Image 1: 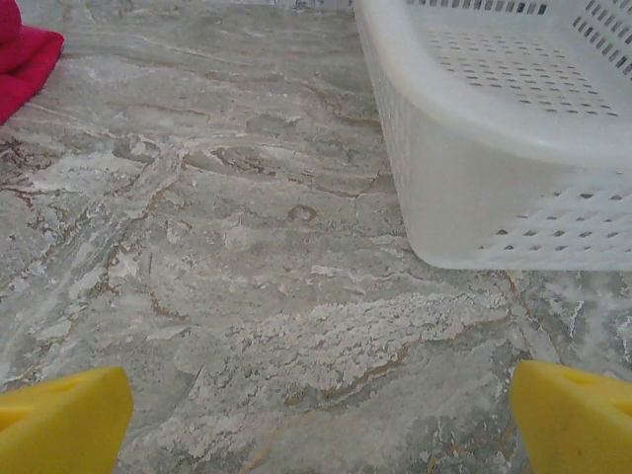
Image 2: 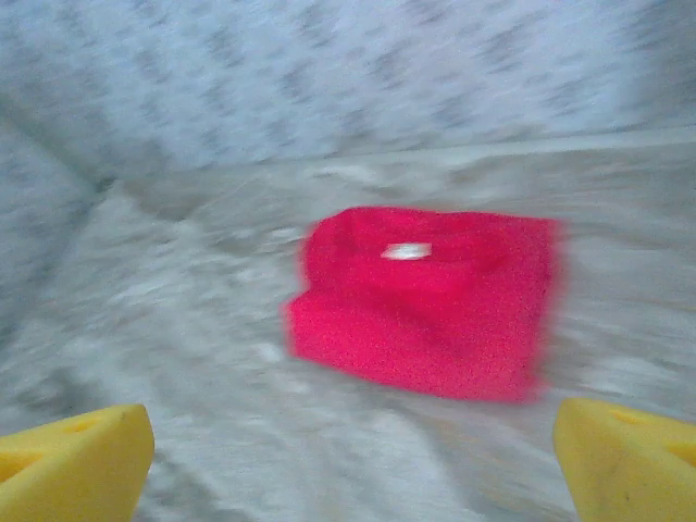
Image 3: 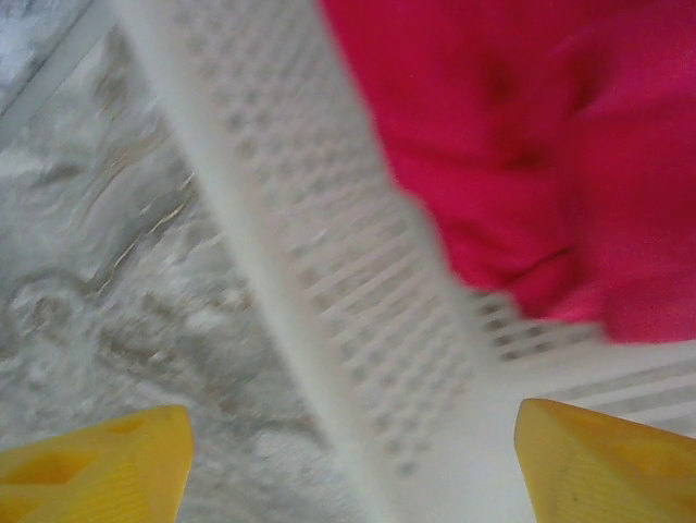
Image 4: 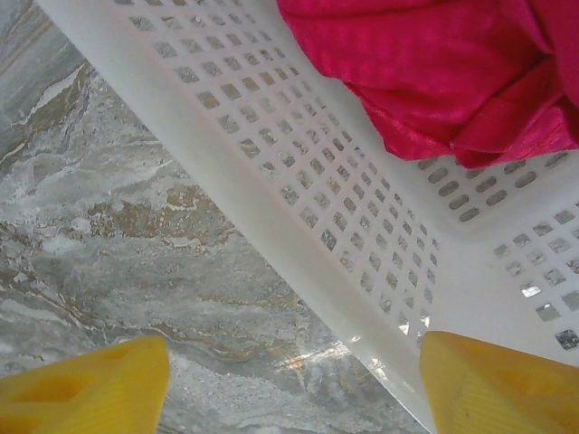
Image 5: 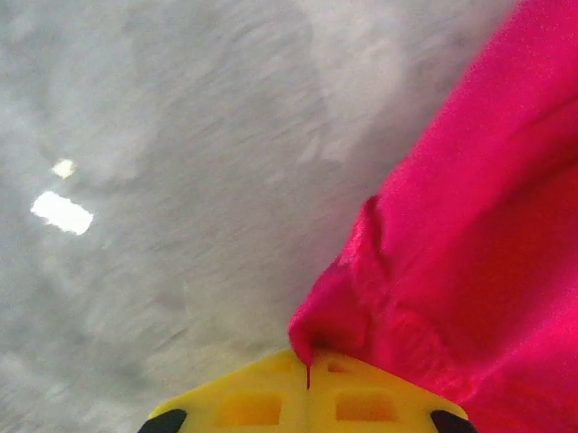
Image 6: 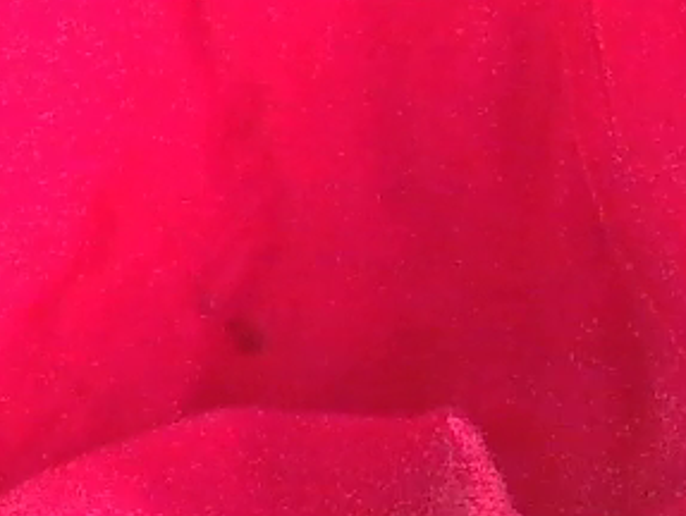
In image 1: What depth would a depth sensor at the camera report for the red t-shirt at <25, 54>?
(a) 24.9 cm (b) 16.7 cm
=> a
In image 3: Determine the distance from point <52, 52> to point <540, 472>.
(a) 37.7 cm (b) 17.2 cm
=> a
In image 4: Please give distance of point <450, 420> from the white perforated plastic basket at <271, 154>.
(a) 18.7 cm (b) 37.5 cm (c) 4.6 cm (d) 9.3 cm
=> d
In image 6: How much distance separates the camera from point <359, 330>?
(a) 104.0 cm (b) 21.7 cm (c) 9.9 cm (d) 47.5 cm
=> b
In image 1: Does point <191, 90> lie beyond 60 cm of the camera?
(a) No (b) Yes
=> a
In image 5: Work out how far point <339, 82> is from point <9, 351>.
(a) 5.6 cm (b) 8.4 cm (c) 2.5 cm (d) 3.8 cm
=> b
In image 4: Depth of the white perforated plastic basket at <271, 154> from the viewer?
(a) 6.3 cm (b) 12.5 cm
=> b
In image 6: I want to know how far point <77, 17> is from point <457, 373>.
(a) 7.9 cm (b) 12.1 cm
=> b
